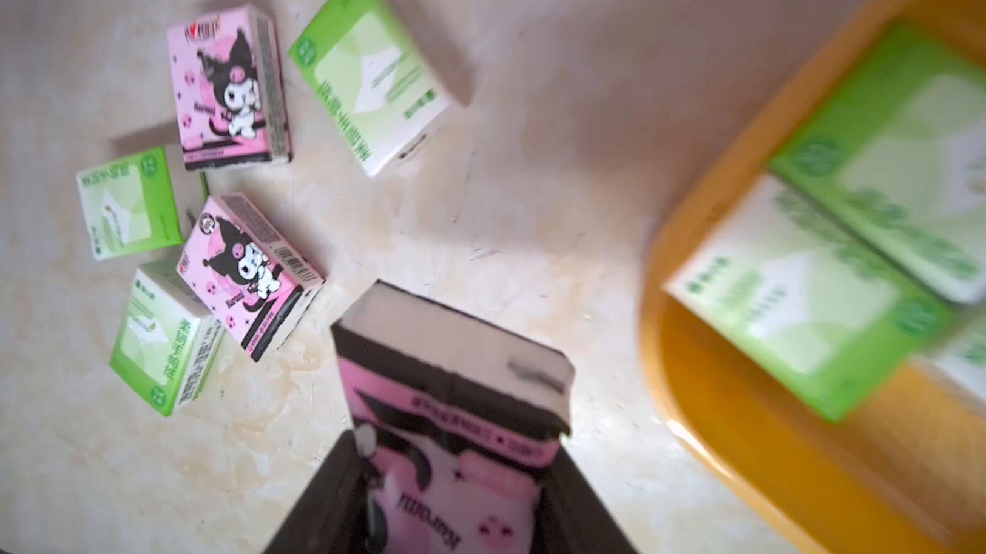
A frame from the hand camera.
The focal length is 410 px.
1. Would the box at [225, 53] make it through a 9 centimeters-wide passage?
yes
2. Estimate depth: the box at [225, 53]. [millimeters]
207 millimeters
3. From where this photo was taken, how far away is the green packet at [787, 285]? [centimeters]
14.1 centimeters
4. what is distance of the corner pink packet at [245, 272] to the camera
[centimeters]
21.8 centimeters
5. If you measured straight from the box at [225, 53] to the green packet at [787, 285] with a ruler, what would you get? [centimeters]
25.8 centimeters
